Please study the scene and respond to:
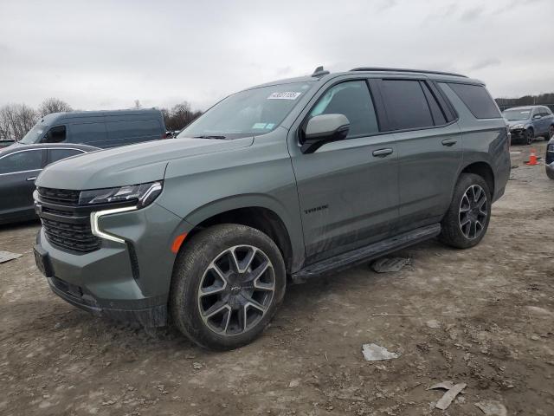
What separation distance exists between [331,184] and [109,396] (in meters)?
2.01

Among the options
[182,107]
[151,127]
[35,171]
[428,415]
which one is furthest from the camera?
[182,107]

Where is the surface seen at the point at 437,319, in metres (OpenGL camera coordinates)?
(1.18, -0.82, -3.10)

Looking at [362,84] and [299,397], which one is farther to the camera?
[362,84]

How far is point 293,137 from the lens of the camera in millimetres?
3061

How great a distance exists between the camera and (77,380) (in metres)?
2.60

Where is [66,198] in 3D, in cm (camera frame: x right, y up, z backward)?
(-129, 6, -258)

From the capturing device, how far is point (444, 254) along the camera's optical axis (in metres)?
4.52

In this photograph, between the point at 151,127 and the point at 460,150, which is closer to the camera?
the point at 460,150

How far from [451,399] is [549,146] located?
28.5 feet

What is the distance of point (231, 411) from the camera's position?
2.23m

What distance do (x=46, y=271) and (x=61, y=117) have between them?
10.3 m

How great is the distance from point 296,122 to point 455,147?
2.00 m

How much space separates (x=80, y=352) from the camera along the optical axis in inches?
116

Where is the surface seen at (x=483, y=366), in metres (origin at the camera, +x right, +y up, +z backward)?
(1.22, -0.93, -2.49)

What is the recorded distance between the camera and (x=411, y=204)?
3840 mm

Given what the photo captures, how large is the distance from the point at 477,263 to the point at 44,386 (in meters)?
3.79

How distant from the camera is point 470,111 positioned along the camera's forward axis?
15.0 feet

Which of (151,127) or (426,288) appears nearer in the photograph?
(426,288)

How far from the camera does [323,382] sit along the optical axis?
7.98ft

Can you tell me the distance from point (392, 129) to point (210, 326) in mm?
2278

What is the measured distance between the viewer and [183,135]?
3.79 metres

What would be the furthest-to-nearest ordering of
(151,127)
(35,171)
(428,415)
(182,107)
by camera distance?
(182,107), (151,127), (35,171), (428,415)
